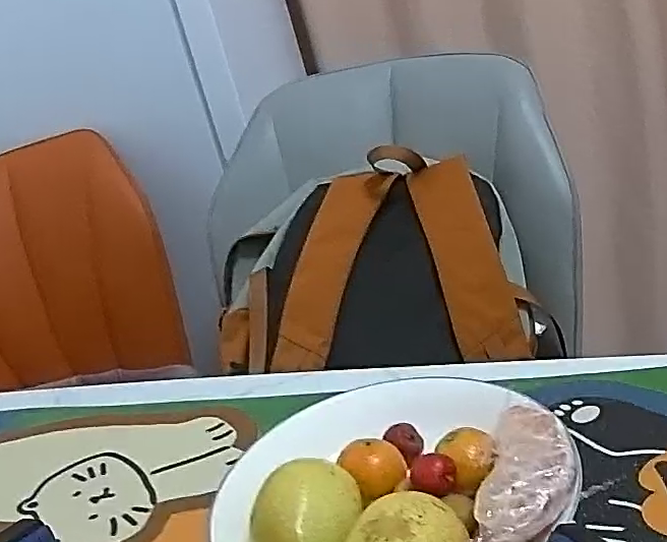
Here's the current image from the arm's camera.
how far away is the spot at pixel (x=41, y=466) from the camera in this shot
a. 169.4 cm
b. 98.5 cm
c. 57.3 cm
c
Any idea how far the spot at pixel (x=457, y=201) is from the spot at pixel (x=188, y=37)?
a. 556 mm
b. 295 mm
a
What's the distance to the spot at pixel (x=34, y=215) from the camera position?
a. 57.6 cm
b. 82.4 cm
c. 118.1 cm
c
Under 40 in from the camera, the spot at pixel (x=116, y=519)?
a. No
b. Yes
b
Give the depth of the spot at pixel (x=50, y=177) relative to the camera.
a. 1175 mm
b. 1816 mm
a
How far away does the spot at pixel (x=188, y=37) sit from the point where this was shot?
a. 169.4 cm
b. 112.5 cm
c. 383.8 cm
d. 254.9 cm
b
